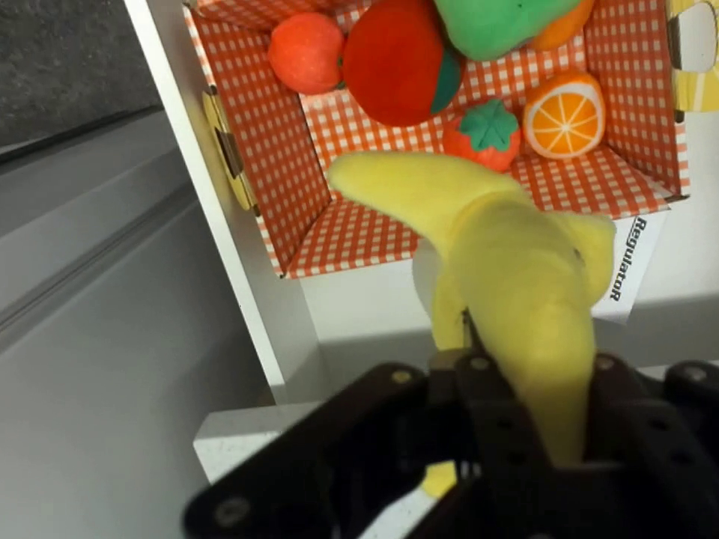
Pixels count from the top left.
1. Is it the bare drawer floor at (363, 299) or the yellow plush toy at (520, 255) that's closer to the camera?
The yellow plush toy
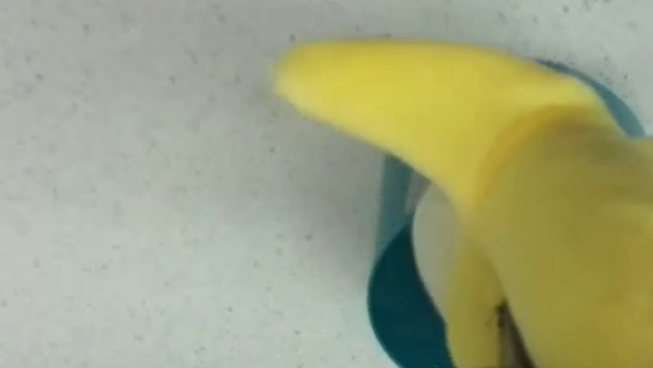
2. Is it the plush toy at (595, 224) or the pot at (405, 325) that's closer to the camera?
The plush toy
